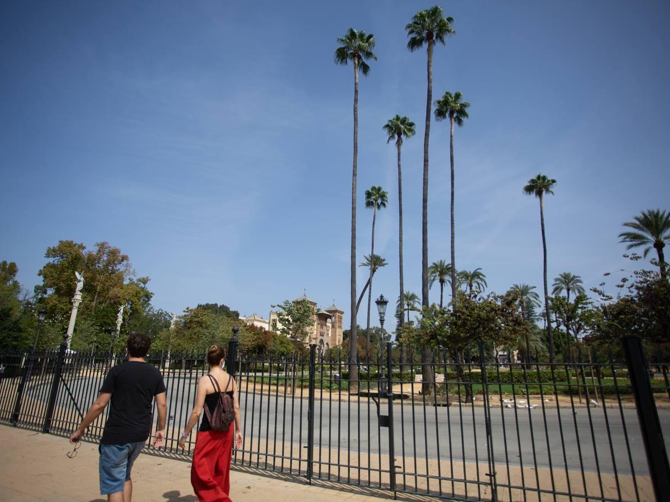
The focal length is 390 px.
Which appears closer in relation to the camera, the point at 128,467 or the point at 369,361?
the point at 128,467

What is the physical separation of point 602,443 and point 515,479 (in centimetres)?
565

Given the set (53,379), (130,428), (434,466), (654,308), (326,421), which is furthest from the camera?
(654,308)

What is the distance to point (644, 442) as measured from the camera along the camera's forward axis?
409 centimetres

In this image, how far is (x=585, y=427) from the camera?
42.8 feet

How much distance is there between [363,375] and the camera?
33.7 m

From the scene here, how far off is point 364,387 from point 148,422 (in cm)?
2749

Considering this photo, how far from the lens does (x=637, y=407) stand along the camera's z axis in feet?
13.8

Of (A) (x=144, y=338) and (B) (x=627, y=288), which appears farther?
(B) (x=627, y=288)

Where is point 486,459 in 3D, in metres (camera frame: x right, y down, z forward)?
(3.26, 4.50, 8.31)

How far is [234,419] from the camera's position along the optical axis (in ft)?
15.9

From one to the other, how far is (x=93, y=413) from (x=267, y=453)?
4098mm

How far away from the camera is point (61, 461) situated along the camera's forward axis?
23.2ft

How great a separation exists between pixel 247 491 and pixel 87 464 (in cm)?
337

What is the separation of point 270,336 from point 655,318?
1991 inches

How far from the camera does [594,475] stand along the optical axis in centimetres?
717

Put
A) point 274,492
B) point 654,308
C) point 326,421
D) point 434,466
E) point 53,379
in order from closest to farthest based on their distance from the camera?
point 274,492, point 434,466, point 53,379, point 326,421, point 654,308

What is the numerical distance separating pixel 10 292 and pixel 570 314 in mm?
65616

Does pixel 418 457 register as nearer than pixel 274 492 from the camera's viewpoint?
No

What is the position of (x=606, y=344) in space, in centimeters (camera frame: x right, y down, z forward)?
(1870, 650, 2668)

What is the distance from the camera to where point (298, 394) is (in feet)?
83.3

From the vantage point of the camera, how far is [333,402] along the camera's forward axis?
69.8ft

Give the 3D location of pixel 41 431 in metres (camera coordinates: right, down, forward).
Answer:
(-7.19, 4.43, 9.41)
